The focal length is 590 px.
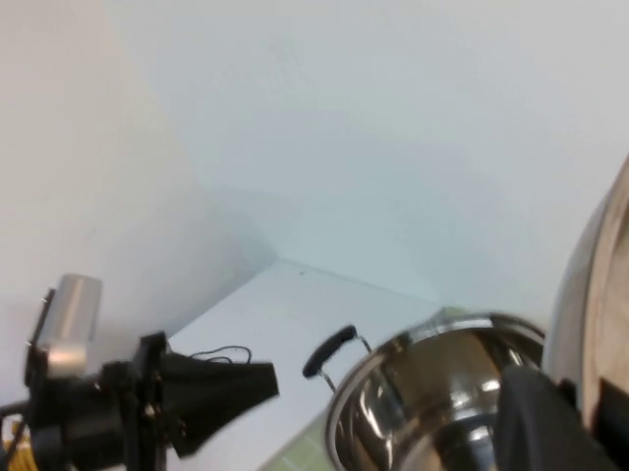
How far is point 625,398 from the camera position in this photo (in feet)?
0.324

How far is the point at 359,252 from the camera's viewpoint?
3.451ft

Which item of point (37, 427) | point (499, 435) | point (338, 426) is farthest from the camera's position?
point (338, 426)

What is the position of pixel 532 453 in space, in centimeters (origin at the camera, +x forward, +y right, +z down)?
(8.4, 3.1, 2.9)

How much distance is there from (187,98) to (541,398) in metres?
1.208

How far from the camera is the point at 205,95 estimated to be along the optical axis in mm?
1147

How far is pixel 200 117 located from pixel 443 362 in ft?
2.599

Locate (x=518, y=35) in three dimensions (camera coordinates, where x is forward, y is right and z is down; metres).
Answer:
(0.535, 0.183, -0.190)

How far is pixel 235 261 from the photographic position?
5.118 ft

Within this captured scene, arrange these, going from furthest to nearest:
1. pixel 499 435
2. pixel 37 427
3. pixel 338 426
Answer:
pixel 338 426
pixel 37 427
pixel 499 435

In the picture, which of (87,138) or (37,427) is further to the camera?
(87,138)

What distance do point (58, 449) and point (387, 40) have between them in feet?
1.735

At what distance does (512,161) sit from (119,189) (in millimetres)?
973

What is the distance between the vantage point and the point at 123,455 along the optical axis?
13.94 inches

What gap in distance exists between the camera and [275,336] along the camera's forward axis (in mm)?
1098

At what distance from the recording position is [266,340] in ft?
3.596

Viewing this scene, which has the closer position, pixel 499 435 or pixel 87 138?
pixel 499 435

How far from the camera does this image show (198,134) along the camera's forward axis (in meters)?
1.299

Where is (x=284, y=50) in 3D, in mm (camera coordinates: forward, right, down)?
(845, -39, -280)

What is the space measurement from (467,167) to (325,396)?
0.388 meters

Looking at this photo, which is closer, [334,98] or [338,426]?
[338,426]

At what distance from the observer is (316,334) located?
1034 mm

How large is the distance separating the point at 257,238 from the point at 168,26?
51.9 cm
